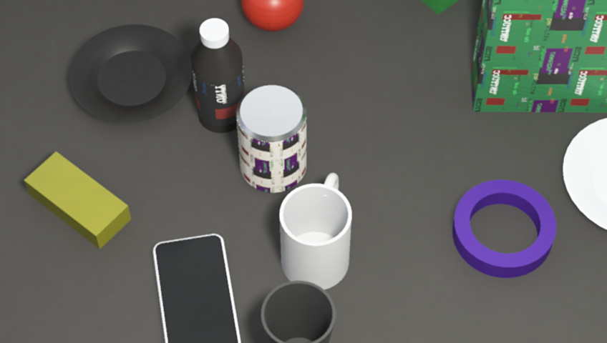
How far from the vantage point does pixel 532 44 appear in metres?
1.433

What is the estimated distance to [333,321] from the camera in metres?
1.281

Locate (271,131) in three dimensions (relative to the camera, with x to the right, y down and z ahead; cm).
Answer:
(-3.3, -4.1, 139.2)

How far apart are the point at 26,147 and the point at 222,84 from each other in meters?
0.246

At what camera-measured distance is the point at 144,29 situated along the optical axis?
158.8cm

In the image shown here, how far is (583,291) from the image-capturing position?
141.5cm

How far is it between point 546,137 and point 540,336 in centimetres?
25.1

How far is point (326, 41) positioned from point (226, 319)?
38.7 centimetres

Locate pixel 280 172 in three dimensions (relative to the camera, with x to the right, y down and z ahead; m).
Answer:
(-0.025, 0.001, 1.443)

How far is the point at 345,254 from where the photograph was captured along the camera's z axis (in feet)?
4.540

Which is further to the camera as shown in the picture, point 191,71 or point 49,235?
point 191,71

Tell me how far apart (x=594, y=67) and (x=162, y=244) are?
0.510m

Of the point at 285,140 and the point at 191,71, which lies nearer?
the point at 285,140

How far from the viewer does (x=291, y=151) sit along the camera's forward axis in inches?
55.86

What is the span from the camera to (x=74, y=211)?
143.5 centimetres

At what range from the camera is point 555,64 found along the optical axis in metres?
1.462
